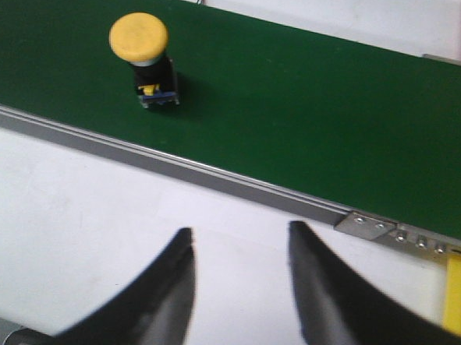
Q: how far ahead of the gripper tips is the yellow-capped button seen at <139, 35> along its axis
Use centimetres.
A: about 15.1 cm
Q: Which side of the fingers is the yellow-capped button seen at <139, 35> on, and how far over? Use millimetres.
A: left by 65 mm
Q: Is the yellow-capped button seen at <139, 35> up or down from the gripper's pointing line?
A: up
